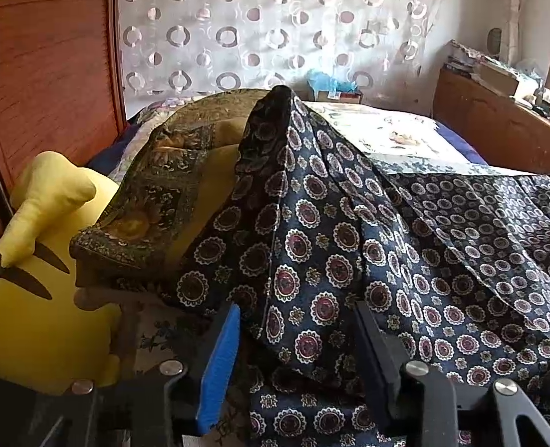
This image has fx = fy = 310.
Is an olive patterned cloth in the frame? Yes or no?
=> Yes
